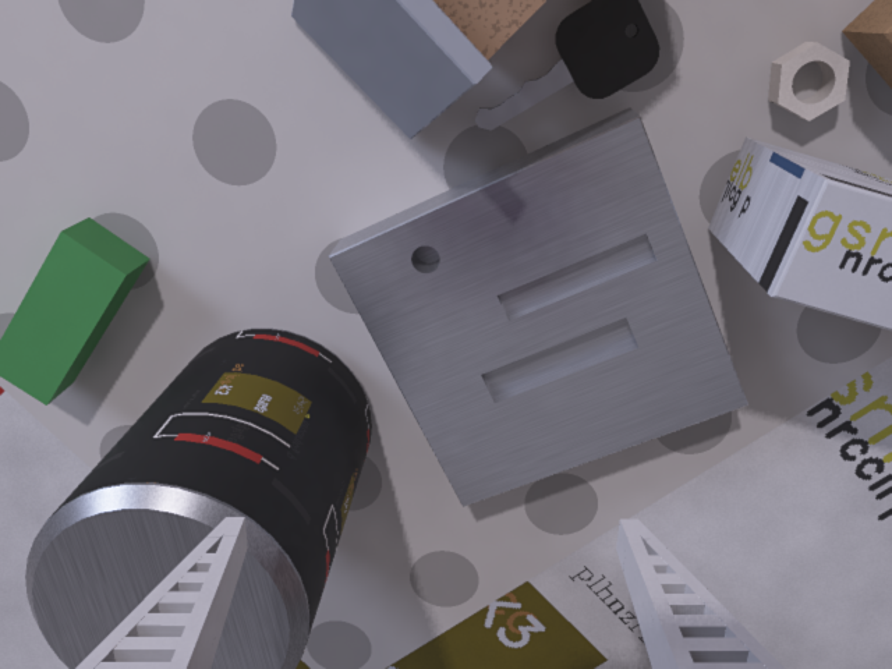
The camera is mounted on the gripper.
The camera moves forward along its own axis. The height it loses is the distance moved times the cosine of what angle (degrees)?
about 22°
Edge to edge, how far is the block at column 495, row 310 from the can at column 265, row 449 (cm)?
about 1.8 cm
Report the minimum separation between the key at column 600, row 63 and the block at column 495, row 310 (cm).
about 0.6 cm
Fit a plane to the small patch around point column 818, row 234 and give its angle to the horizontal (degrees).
about 0°
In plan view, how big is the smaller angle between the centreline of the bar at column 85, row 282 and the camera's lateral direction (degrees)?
about 53°
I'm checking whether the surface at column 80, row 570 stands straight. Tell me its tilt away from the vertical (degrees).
about 90°
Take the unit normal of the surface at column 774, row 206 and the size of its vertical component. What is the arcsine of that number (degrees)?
about 0°
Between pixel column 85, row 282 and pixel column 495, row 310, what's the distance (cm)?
about 13.7 cm
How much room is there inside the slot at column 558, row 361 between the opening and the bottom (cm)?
about 0.5 cm
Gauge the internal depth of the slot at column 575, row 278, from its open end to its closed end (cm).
about 0.4 cm
